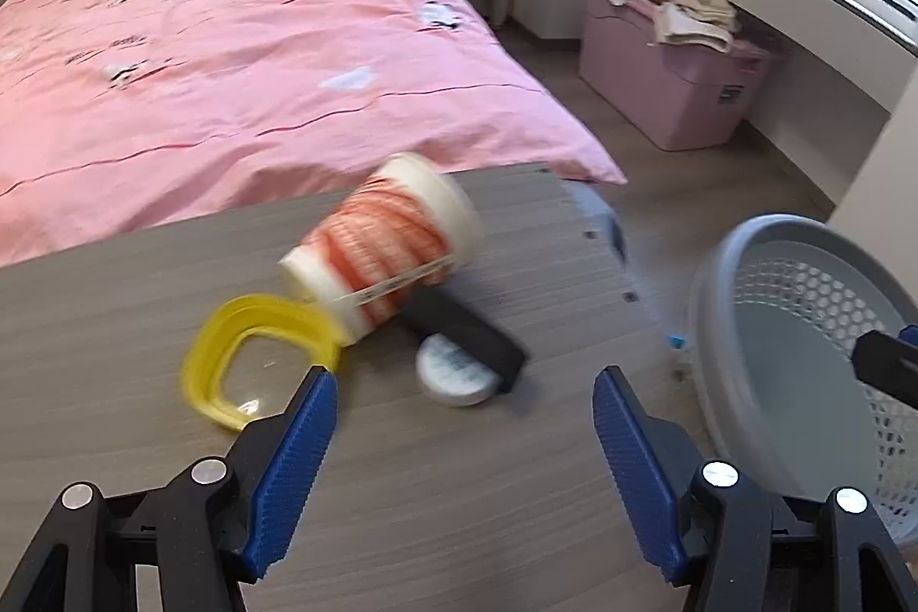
(1) To put the yellow plastic lid seen at [247, 317] dead centre, is aiming the camera a bit more to the left the correct fix?
Solution: Yes
(2) With y pointing up, when moving the mouse from the yellow plastic lid seen at [247, 317] to the red-striped paper cup seen at [407, 225], is the vertical offset positive or negative?
Solution: Positive
(3) If we keep only the pixel columns to the left of the yellow plastic lid seen at [247, 317]'s center, is the red-striped paper cup seen at [407, 225]'s center kept?
Solution: No
